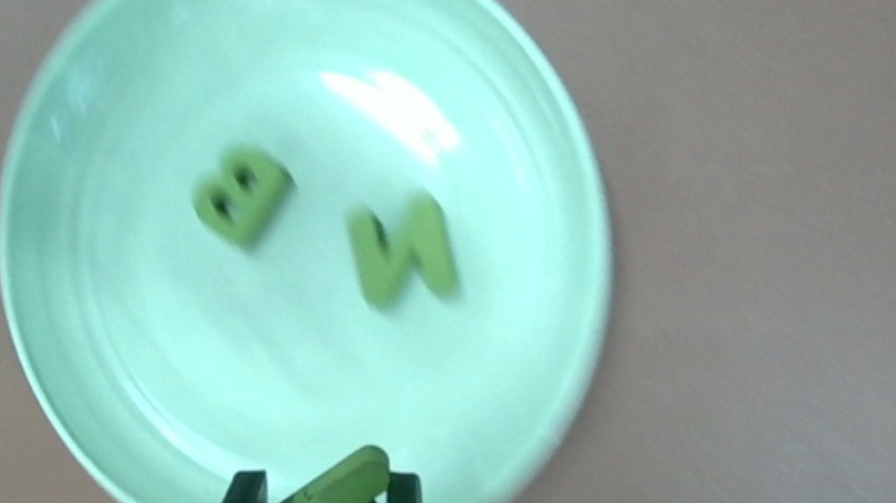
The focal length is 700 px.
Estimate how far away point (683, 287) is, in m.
0.21
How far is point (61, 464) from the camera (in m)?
0.27
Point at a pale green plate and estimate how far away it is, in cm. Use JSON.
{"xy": [189, 357], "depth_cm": 24.7}
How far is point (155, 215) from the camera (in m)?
0.25
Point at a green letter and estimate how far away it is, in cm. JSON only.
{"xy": [384, 258], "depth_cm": 22.0}
